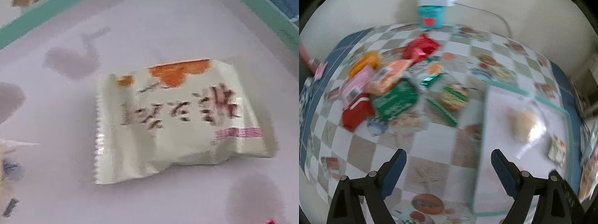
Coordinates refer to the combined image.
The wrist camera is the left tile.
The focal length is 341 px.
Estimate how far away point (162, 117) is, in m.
0.161
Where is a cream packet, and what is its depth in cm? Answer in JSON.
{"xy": [180, 120], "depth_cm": 15.9}
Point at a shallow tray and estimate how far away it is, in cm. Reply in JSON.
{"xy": [288, 30], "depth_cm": 17.0}
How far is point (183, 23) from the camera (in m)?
0.204
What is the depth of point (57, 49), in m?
0.208
